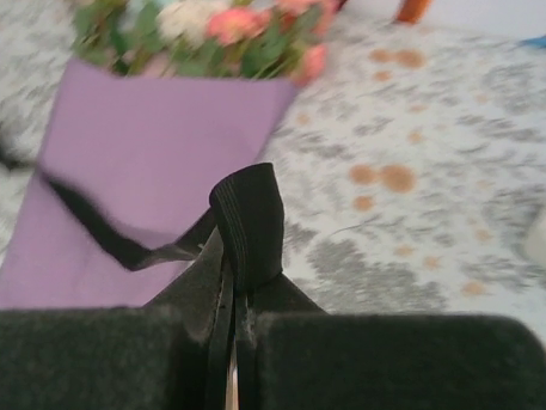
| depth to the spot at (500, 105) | 61.3 cm |
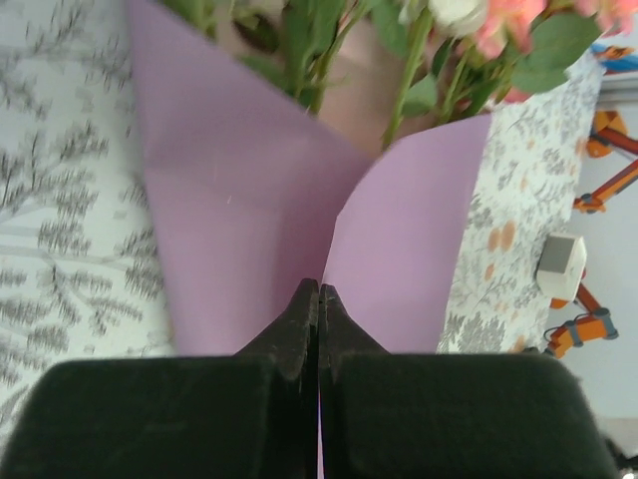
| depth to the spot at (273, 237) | 20.7 cm |
